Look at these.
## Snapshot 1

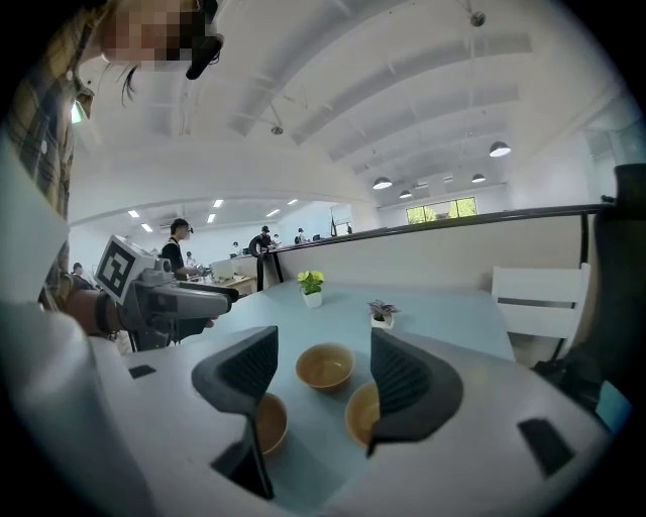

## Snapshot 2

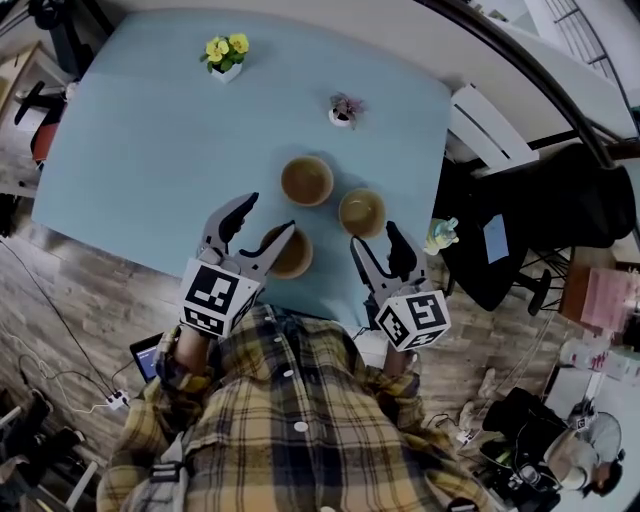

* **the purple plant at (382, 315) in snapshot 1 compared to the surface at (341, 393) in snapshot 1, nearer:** the surface at (341, 393) in snapshot 1
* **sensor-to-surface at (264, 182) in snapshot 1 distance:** 10.3 feet
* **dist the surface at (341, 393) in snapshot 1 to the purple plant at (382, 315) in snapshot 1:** 0.7 feet
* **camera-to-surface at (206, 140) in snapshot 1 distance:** 7.0 feet
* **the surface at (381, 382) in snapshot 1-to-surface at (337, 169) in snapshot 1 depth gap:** 14.6 feet
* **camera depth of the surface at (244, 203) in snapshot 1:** 15.6 feet
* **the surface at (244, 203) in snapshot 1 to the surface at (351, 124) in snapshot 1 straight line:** 13.4 feet
